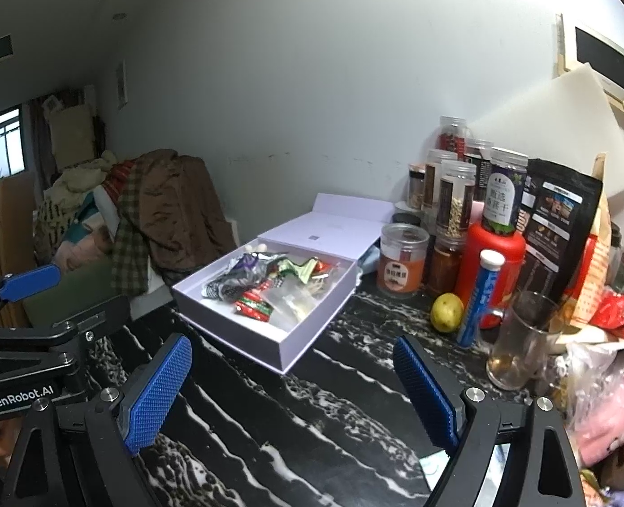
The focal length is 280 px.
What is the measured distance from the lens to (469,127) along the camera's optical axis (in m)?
0.457

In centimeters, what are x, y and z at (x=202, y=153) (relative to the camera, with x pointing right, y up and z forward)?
(-46.1, 43.0, 106.3)

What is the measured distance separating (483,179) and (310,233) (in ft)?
1.173

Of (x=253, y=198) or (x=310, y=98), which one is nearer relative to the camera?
(x=310, y=98)

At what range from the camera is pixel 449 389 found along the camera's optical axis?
0.074m

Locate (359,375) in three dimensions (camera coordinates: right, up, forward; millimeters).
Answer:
(62, -153, 322)

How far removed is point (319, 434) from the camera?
248 mm

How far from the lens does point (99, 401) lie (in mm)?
59

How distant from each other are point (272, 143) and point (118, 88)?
1.816 meters

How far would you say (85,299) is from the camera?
0.817 metres

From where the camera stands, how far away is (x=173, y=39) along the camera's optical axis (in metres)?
0.905

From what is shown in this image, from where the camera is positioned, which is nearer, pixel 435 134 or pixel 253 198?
pixel 435 134

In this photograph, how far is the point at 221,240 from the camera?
1026 mm

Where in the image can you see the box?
(271,310)

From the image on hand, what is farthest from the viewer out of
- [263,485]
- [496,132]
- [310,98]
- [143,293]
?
[143,293]

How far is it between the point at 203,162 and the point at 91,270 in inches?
26.00

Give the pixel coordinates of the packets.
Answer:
(262,283)

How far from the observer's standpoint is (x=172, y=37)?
0.900 m

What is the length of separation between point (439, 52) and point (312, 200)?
21.32 inches
